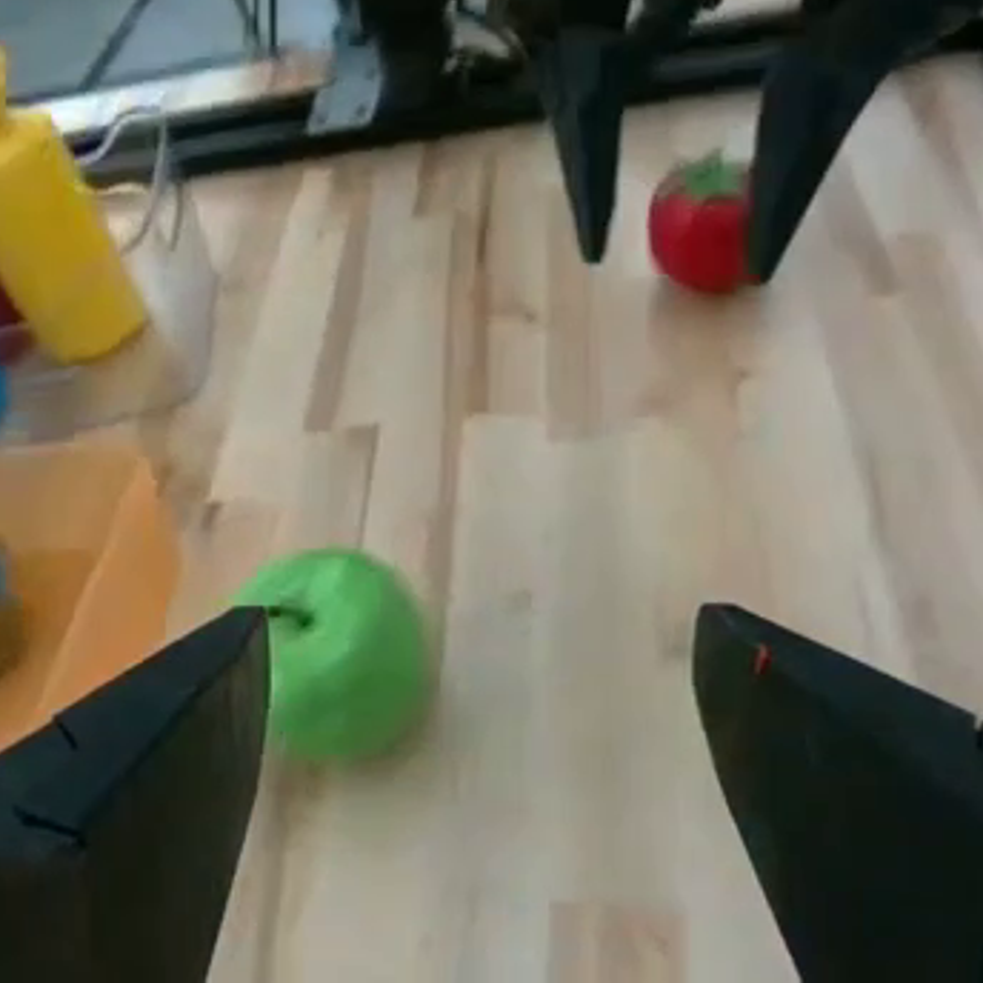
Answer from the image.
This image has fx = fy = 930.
If someone behind the camera can't find the red fruit seen at column 698, row 227, should I say check to the left or right of the apple?
Options: right | left
-> right
Excluding the object nearer the right edge of the view, which one remains, the red fruit seen at column 698, row 227 or the apple?
Options: the apple | the red fruit
-> the apple
When a scanner sweeps this picture from top to bottom, does it reach the apple later than the red fruit seen at column 698, row 227?
Options: yes | no
-> yes
Scanning the photo from top to bottom, do you reach the red fruit seen at column 698, row 227 before the apple?
Options: yes | no
-> yes
